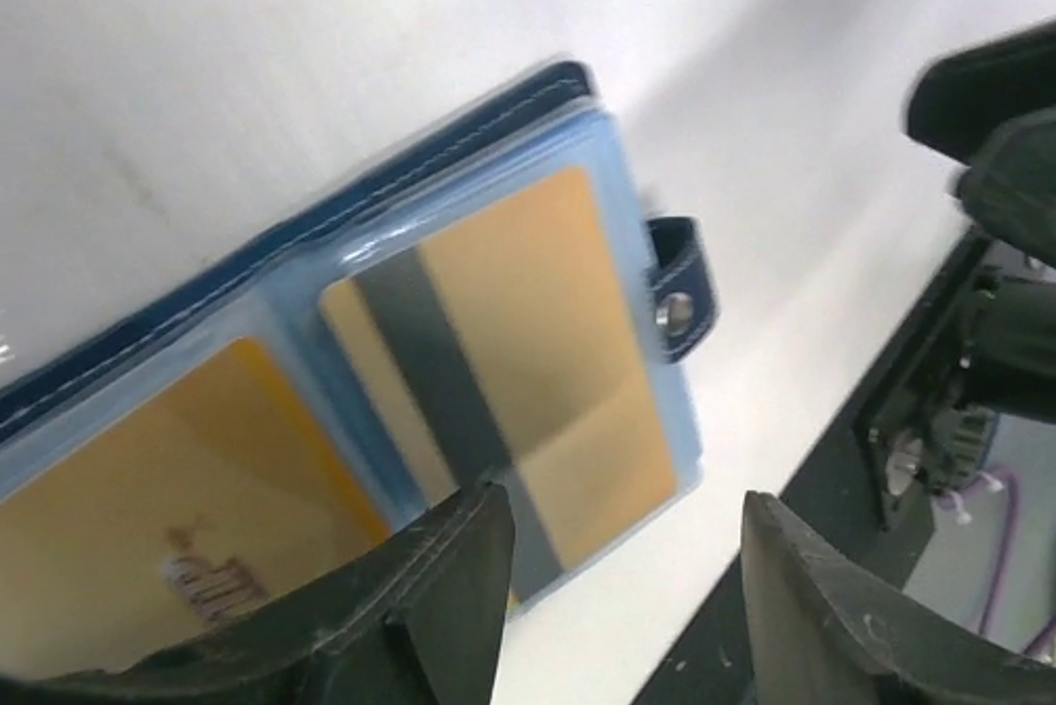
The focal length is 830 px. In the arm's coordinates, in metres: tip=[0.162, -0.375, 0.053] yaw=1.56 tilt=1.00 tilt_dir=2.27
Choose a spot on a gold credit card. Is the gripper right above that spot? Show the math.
Gold credit card: at (491, 344)
Spot straight below the gripper: (509, 458)
Offset right in the image ≈ -0.003 m
Offset up in the image ≈ 0.025 m
Image right, in the arm's axes = (cos(yaw), sin(yaw)) = (cos(1.56), sin(1.56)) = (0.011, 1.000)
Image up, in the arm's axes = (-sin(yaw), cos(yaw)) = (-1.000, 0.011)
Move = offset right × image right + offset up × image up = -0.003 × (0.011, 1.000) + 0.025 × (-1.000, 0.011) = (-0.025, -0.003) m
New position = tip + move = (0.162, -0.375) + (-0.025, -0.003) = (0.137, -0.378) m
Length of the move = √((-0.025)² + (-0.003)²) = 0.025 m
Lined up (within 0.02 m)? 0.025 ≥ 0.02, so no
